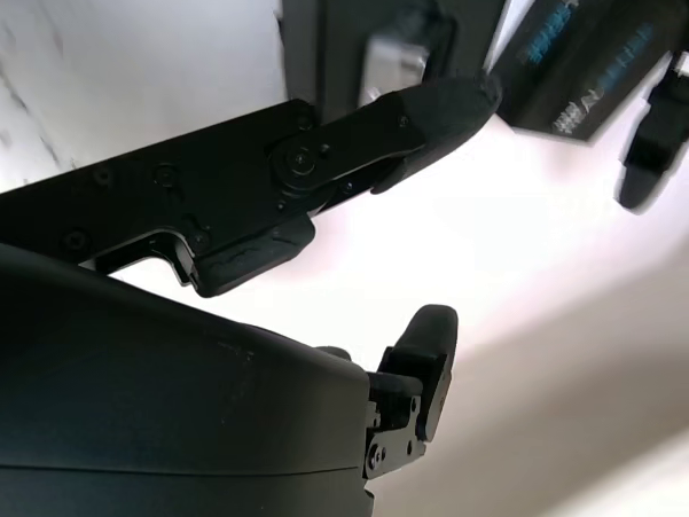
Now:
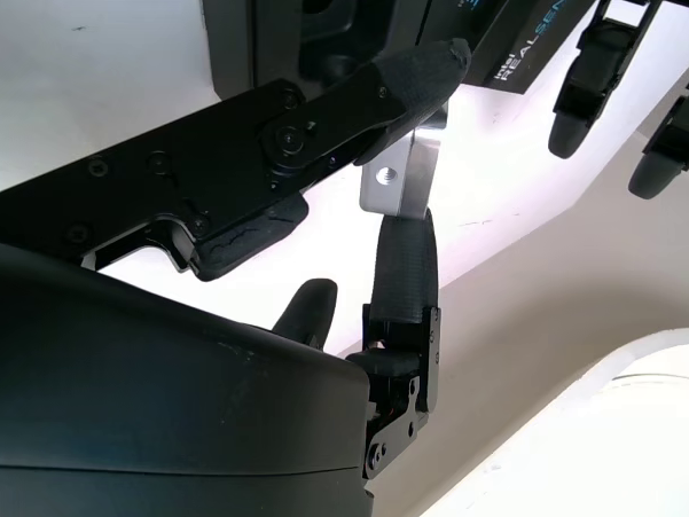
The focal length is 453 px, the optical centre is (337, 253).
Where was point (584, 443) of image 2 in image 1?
out of view
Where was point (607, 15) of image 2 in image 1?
[682, 71]
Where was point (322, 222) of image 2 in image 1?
[379, 255]
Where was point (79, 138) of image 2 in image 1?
hidden
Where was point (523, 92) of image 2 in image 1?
[587, 142]
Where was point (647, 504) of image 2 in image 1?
out of view
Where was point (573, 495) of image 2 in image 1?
out of view
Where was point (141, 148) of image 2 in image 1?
on the gripper
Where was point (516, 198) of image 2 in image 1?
[589, 252]
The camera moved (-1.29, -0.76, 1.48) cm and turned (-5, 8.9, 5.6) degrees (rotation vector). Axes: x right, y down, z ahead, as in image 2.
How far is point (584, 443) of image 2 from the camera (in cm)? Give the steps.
Same point in image 1: out of view, so can't triangulate
Depth: about 72.8 cm
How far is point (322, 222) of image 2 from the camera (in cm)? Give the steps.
Same point in image 1: (379, 255)
Lens distortion: small
Corrected for the turn = (379, 255) rotated by (5, -8.9, -5.6) degrees = (307, 215)
Disparity in x = 307 - 322 = -15 px
Pixels from centre = 307 - 337 = -30 px
Depth = (focal length * move right - pixels from centre * move ahead) / disparity = (453 * (-1.29) - (-30) * 1.48) / (-15) = (-584.37 - (-44.4)) / (-15) = -539.97 / (-15) = 36.0 cm
